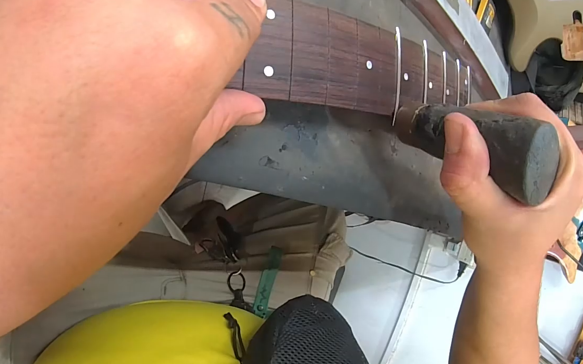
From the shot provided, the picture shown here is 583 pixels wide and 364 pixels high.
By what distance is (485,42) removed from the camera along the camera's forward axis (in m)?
0.305

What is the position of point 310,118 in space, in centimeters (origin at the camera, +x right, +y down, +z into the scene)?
(1.1, -3.9, 19.3)

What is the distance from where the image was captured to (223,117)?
120mm

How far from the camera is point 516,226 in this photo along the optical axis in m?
0.141

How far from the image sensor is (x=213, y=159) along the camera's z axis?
0.524 ft

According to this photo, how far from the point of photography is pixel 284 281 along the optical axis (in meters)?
0.456

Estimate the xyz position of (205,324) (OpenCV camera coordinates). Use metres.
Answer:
(-0.084, 0.140, 0.290)

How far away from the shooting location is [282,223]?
515mm

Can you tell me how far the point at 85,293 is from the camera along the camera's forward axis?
277 mm

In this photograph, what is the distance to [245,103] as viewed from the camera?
0.131 meters

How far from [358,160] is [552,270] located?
0.684 metres

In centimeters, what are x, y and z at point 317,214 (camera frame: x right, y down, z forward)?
(4.3, 5.3, 54.0)

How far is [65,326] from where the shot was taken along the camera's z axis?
246mm

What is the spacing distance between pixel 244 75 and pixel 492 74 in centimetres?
33.8

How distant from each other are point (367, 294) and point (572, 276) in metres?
0.618
